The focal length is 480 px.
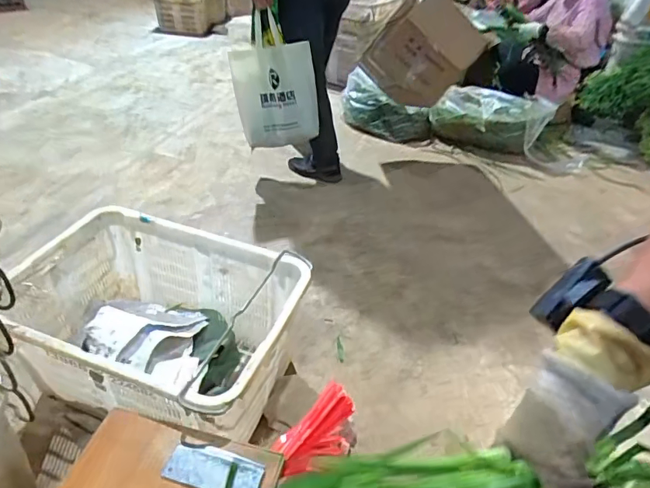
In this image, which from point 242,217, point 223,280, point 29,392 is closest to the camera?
point 29,392

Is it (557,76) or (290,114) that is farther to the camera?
(557,76)

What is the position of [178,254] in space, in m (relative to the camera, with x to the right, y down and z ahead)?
(-0.419, 0.030, 1.354)

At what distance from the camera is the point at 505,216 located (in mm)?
2080

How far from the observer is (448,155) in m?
2.37

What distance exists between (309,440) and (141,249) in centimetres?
79.5

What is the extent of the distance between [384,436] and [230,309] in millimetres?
580

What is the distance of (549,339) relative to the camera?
1488 millimetres

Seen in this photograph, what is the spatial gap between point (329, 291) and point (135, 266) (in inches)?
24.87

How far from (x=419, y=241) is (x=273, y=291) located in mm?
785

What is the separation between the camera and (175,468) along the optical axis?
824 mm

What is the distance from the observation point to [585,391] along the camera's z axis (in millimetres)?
339

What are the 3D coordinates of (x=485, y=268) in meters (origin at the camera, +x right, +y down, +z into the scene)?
(0.588, 0.090, 1.764)

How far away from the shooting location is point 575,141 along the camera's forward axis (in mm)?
2585

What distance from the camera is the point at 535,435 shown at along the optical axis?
1.122 ft

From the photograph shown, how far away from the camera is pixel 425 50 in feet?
5.44

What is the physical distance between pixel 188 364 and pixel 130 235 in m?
0.46

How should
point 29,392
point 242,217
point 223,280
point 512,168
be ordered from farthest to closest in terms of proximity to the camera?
point 512,168
point 242,217
point 223,280
point 29,392

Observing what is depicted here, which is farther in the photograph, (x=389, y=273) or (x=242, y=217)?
(x=242, y=217)

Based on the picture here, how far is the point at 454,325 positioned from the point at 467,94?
136.8 cm

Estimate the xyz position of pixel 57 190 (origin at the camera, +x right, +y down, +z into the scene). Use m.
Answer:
(-1.062, -0.211, 1.873)

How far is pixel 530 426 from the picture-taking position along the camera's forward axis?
0.34 meters

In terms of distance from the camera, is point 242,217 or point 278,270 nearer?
point 278,270
